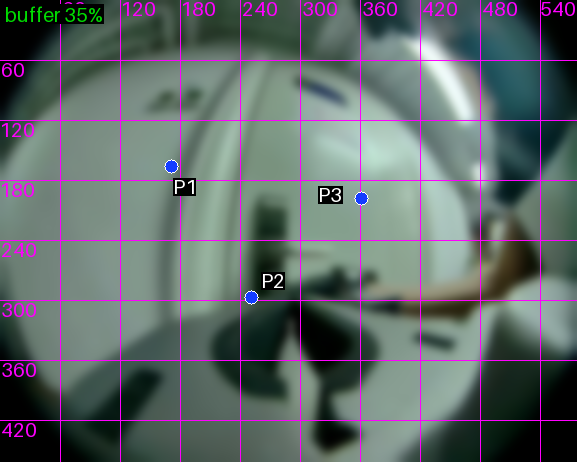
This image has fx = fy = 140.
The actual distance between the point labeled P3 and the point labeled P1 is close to 551mm.
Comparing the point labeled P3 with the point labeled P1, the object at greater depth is the point labeled P3.
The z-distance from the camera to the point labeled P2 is 274mm.
